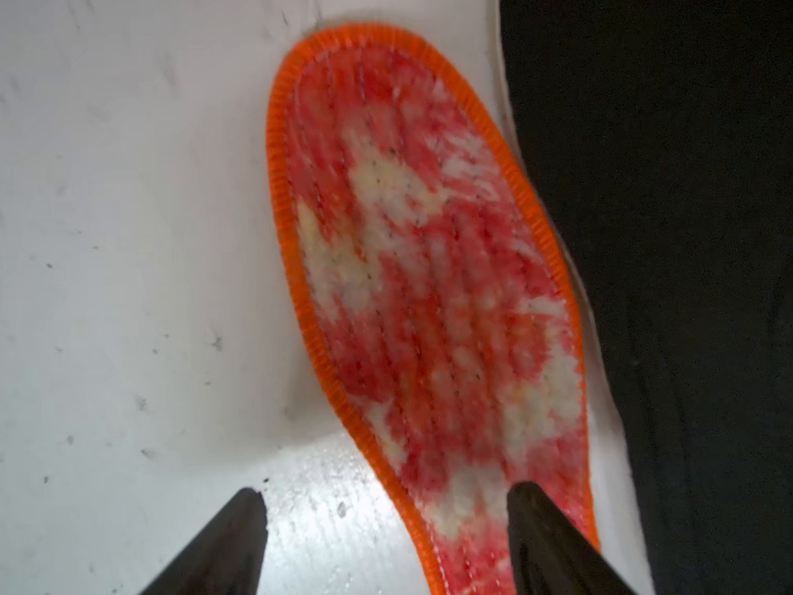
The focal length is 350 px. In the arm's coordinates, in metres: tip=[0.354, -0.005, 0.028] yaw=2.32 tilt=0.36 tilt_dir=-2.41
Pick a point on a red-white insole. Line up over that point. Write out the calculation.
Red-white insole: pixel (432, 305)
Spot straight below the gripper: (383, 490)
Error right in the image ≈ 0.014 m
Error up in the image ≈ 0.050 m
Image right, in the arm's axes = (cos(yaw), sin(yaw)) = (cos(2.32), sin(2.32)) = (-0.681, 0.732)
Image up, in the arm's axes = (-sin(yaw), cos(yaw)) = (-0.732, -0.681)
Move = error right · image right + error up · image up = 0.014 · (-0.681, 0.732) + 0.050 · (-0.732, -0.681) = (-0.046, -0.024) m
New position = tip + move = (0.354, -0.005) + (-0.046, -0.024) = (0.308, -0.029) m
Distance to move = √((-0.046)² + (-0.024)²) = 0.052 m
Lined up to begin with (within 0.02 m)? 0.052 ≥ 0.02, so no
